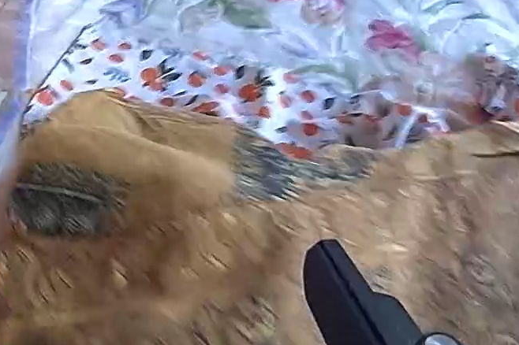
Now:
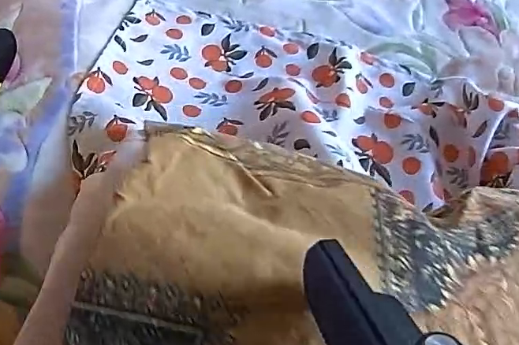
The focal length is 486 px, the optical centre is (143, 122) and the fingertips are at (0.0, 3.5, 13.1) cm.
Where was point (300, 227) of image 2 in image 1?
[177, 146]
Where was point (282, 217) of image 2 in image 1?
[166, 141]
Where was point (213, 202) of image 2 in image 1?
[115, 128]
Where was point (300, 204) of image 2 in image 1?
[178, 134]
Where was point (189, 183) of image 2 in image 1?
[99, 118]
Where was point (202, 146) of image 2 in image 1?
[111, 101]
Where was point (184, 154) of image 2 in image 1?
[97, 102]
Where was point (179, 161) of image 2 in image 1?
[93, 106]
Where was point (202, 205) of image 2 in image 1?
[106, 128]
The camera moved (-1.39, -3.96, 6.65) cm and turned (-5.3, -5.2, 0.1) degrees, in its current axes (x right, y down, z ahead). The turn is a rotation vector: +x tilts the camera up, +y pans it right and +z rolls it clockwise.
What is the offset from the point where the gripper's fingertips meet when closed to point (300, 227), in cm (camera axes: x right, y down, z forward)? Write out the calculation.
Match in image 1: (177, 146)
Lens distortion: small
With the camera's turn undone = (177, 146) rotated by (5.3, 5.2, -0.1) degrees = (222, 101)
Parallax in y = 101 - 227 = -126 px
Pixels from centre = 101 - 122 = -21 px
Depth = (focal length * move down - pixels from centre * move ahead) / parallax = (486 * (-3.96) - (-21) * 6.65) / (-126) = (-1924.56 - (-139.65)) / (-126) = -1784.91 / (-126) = 14.2 cm
Right of the camera ~ 4.8 cm
Down from the camera ~ 3.2 cm
Offset = (right, down, depth) - fingertips = (4.8, 3.2, 14.2) - (0.0, 3.5, 13.1) = (4.8, -0.3, 1.1) cm
If I closed now, would that point be between the fingertips? maybe
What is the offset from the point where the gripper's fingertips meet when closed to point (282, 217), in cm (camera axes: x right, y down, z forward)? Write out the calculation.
Match in image 1: (166, 141)
Lens distortion: small
With the camera's turn undone = (166, 141) rotated by (5.3, 5.2, -0.1) degrees = (211, 96)
Parallax in y = 96 - 217 = -121 px
Pixels from centre = 96 - 122 = -26 px
Depth = (focal length * move down - pixels from centre * move ahead) / parallax = (486 * (-3.96) - (-26) * 6.65) / (-121) = (-1924.56 - (-172.9)) / (-121) = -1751.66 / (-121) = 14.5 cm
Right of the camera ~ 4.3 cm
Down from the camera ~ 3.0 cm
Offset = (right, down, depth) - fingertips = (4.3, 3.0, 14.5) - (0.0, 3.5, 13.1) = (4.3, -0.5, 1.4) cm
If I closed now, would that point be between the fingertips? maybe
